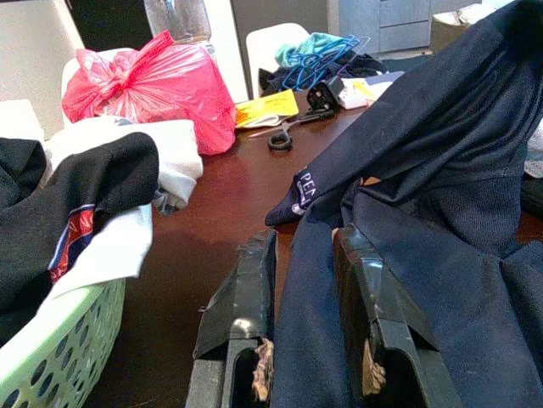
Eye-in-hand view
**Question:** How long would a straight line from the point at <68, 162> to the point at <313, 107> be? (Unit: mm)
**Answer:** about 415 mm

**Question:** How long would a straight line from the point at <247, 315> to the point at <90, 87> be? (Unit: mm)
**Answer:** about 419 mm

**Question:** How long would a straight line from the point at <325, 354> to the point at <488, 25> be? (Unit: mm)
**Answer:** about 191 mm

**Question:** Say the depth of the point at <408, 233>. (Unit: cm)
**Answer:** about 22.7 cm

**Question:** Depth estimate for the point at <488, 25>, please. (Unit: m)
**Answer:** about 0.185 m

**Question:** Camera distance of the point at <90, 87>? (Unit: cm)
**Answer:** about 39.9 cm

